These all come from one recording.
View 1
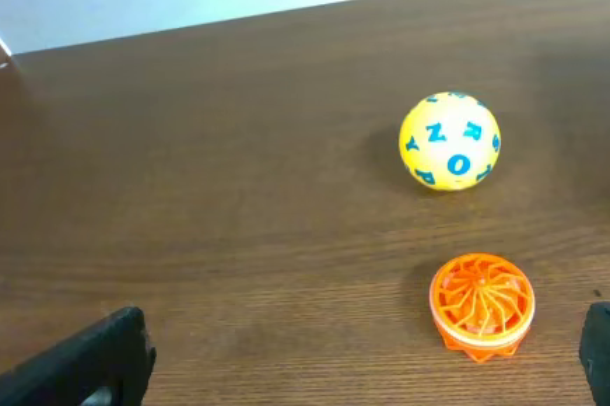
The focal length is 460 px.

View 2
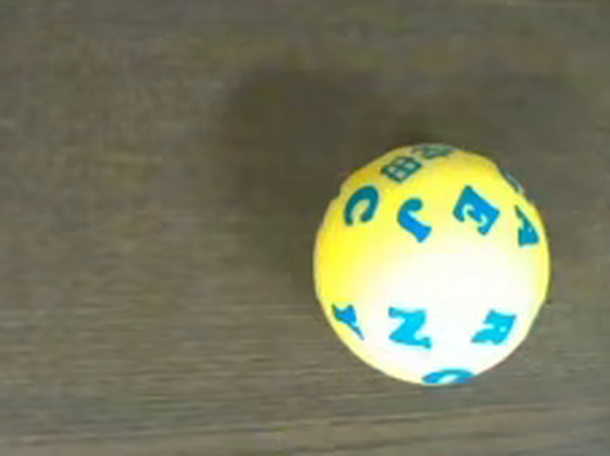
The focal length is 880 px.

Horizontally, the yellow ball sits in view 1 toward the right.
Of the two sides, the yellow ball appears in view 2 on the right.
